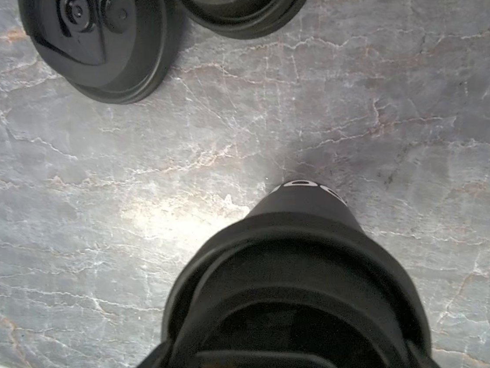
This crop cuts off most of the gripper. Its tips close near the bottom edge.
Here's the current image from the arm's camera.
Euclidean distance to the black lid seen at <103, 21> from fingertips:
0.180 m
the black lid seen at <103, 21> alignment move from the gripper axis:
0.097 m left; 0.093 m up
